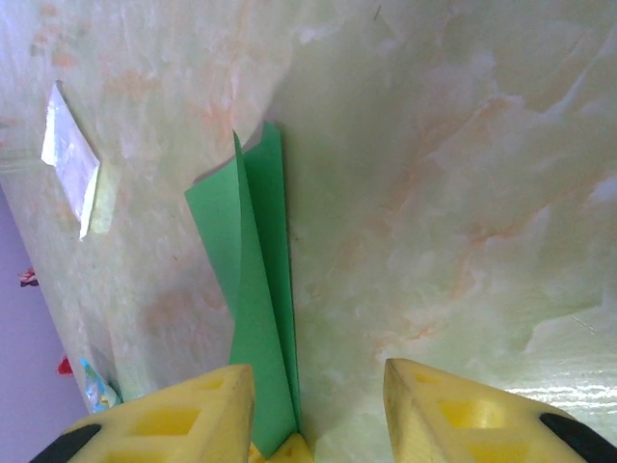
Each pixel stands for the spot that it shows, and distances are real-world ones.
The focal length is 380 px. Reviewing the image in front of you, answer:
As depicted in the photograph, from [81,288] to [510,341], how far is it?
0.46m

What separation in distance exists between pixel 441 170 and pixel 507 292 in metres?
0.04

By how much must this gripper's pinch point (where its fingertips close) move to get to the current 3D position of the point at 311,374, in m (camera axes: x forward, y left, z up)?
(0.094, 0.001, -0.035)

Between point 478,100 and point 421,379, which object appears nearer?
point 421,379

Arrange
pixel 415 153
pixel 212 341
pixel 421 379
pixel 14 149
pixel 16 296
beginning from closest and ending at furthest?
pixel 421 379
pixel 415 153
pixel 212 341
pixel 14 149
pixel 16 296

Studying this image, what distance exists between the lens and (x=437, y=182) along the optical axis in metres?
0.12

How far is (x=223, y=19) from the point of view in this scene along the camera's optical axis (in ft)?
0.56

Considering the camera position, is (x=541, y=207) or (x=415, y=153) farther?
(x=415, y=153)

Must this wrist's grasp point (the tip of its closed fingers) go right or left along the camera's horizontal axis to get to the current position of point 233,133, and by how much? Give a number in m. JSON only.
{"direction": "left", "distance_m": 0.036}

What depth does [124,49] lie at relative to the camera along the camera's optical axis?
0.23 m

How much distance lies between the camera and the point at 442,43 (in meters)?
0.11

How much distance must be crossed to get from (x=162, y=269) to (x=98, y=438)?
0.23 metres

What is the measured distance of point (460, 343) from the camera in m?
0.13

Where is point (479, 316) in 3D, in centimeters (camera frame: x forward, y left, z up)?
(12.2, -5.5, -2.8)

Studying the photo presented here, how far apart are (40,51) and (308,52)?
333 millimetres

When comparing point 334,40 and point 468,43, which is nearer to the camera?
point 468,43

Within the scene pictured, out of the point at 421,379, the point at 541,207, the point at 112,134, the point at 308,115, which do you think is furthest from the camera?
the point at 112,134

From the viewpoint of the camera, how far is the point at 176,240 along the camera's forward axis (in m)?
0.25

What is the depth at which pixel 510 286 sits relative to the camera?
0.11 metres

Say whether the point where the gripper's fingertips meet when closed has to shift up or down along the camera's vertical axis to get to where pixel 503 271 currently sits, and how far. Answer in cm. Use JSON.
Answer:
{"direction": "up", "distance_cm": 2.5}

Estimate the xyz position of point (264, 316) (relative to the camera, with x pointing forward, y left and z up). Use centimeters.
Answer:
(18.1, 2.2, -4.1)

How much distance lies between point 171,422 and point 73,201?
0.35m

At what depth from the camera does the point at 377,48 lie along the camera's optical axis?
123 millimetres

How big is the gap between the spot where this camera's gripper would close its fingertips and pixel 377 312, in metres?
0.06

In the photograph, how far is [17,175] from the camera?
52.4 centimetres

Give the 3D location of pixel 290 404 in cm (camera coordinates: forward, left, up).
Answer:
(19.7, 1.1, -9.1)

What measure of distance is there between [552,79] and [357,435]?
161mm
